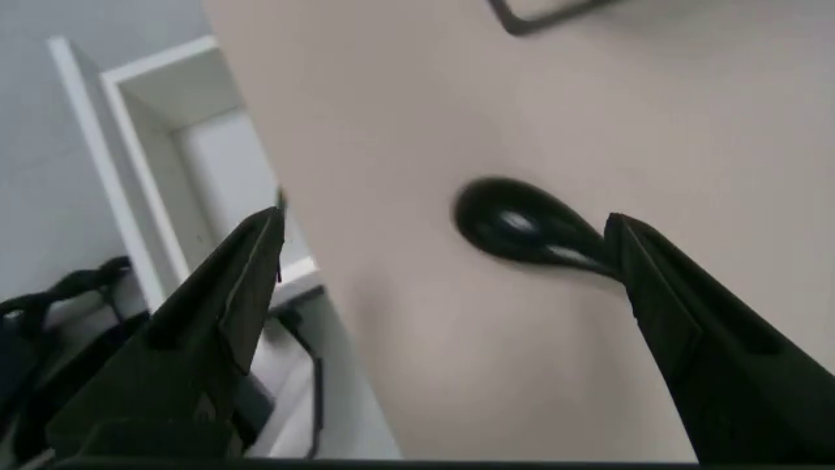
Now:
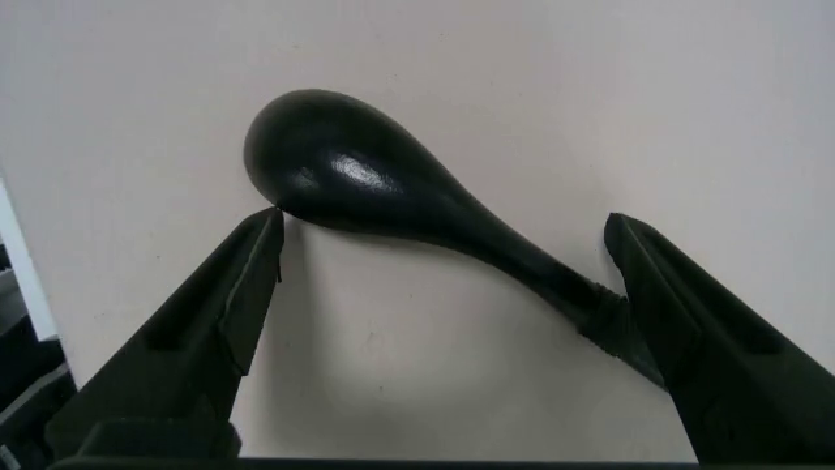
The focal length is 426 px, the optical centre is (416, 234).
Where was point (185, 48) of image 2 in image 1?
[387, 137]
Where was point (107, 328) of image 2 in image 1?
[356, 326]
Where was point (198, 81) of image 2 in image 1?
[397, 159]
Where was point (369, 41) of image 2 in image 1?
[505, 129]
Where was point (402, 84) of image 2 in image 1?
[529, 158]
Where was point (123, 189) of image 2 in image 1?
[356, 233]
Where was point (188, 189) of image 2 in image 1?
[397, 232]
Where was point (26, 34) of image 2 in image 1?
[289, 131]
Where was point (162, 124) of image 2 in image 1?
[377, 189]
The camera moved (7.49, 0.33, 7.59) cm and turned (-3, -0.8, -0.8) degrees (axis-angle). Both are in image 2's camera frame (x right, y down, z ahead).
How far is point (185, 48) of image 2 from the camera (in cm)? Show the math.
In image 1: (387, 137)
Lens distortion: small
With the camera's turn undone = (387, 137) rotated by (3, 0.8, 0.8) degrees = (394, 113)
Shift in x = 394 − 185 = 209 px
Pixels from centre = 394 − 416 = -22 px
Depth = (focal length × move right − pixels from centre × move ahead) / shift = (426 × 7.49 − (-22) × 7.59) / 209 = (3190.74 − (-166.98)) / 209 = 3357.72 / 209 = 16.1 cm
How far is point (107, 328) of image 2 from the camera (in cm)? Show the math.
In image 1: (356, 326)
Lens distortion: small
With the camera's turn undone = (356, 326) rotated by (3, 0.8, 0.8) degrees = (362, 302)
Shift in x = 362 − 107 = 255 px
Pixels from centre = 362 − 416 = -54 px
Depth = (focal length × move right − pixels from centre × move ahead) / shift = (426 × 7.49 − (-54) × 7.59) / 255 = (3190.74 − (-409.86)) / 255 = 3600.6 / 255 = 14.1 cm
